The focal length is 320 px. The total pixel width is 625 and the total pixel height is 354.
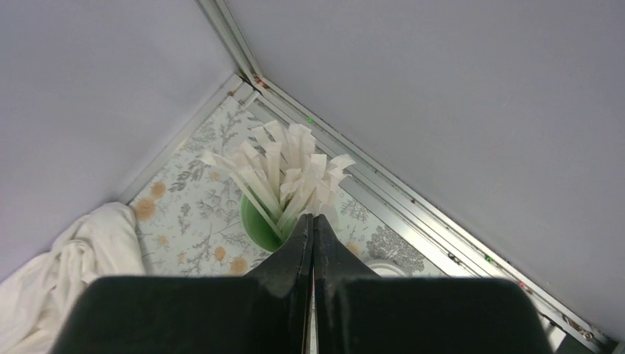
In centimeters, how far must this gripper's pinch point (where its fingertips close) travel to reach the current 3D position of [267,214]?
23.4

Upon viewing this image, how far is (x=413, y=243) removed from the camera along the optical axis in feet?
1.603

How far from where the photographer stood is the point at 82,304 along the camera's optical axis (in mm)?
32

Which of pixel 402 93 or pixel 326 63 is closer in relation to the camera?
pixel 402 93

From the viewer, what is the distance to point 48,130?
1.320 feet

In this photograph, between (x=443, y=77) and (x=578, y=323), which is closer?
(x=443, y=77)

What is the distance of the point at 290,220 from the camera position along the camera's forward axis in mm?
360

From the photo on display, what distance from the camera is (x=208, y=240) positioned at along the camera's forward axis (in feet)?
1.729

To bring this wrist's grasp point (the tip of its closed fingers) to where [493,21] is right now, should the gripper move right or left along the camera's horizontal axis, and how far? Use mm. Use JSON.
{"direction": "right", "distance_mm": 109}

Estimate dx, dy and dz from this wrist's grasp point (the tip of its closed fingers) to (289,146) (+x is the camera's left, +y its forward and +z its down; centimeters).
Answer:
(2.4, 15.4, -5.1)

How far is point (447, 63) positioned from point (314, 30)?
6.57 inches

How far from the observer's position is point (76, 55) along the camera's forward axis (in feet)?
1.224

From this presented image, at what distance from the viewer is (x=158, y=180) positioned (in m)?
0.565

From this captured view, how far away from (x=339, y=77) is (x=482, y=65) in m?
0.206

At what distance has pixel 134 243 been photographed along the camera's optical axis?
510mm

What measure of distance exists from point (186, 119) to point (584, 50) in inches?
22.13

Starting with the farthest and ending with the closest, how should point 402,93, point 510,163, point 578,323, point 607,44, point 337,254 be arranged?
point 578,323 > point 402,93 > point 510,163 > point 607,44 > point 337,254

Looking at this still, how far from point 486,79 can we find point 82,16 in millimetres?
421

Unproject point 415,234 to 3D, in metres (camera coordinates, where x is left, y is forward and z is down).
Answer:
(-0.156, 0.498, 0.085)

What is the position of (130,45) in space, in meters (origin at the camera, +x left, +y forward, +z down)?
(0.243, 0.416, -0.178)

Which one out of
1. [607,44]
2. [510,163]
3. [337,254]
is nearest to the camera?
[337,254]

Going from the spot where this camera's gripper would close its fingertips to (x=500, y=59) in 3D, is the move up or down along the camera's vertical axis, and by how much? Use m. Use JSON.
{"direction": "up", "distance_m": 0.100}

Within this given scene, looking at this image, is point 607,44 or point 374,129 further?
point 374,129

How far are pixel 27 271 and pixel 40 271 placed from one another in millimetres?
33

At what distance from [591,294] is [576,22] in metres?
0.383

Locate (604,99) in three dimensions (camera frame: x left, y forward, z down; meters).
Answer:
(-0.168, 0.183, -0.047)

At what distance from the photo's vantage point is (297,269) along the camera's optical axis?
8.6 centimetres
